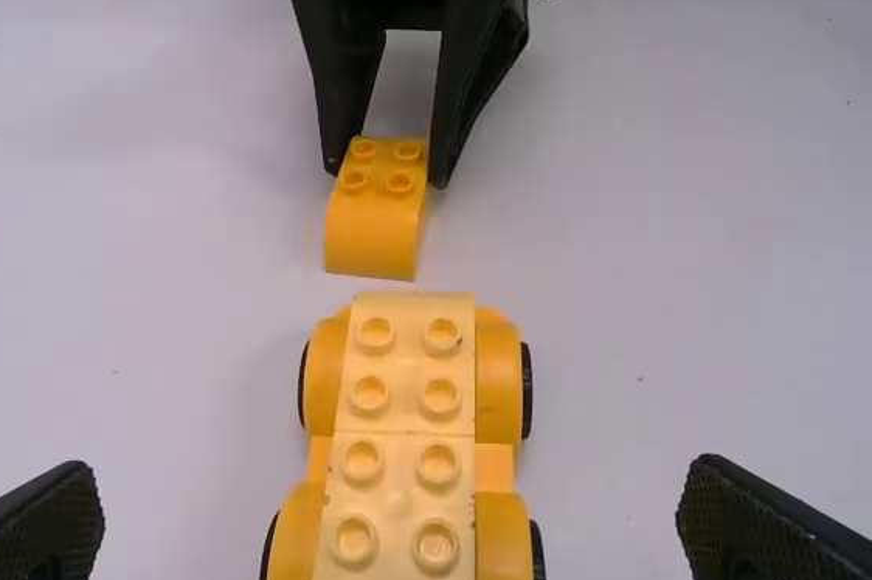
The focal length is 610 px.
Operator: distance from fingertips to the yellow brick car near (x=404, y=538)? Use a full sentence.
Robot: The yellow brick car near (x=404, y=538) is located 3.2 cm from the end effector's fingertips.
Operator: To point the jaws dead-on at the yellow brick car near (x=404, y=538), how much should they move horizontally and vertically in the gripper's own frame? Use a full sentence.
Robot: Aligning the claw with the yellow brick car near (x=404, y=538) in gripper coordinates takes 0.3 cm right and 2.8 cm down.
